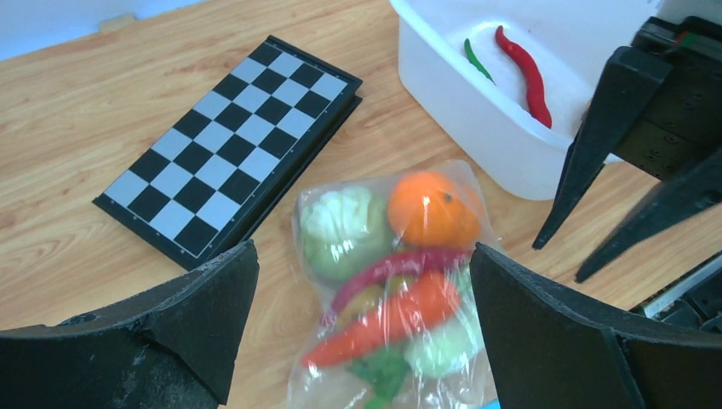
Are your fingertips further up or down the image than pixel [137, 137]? down
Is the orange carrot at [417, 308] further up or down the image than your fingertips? down
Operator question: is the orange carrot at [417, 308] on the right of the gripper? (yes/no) yes
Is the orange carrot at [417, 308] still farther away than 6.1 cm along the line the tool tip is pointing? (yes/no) no
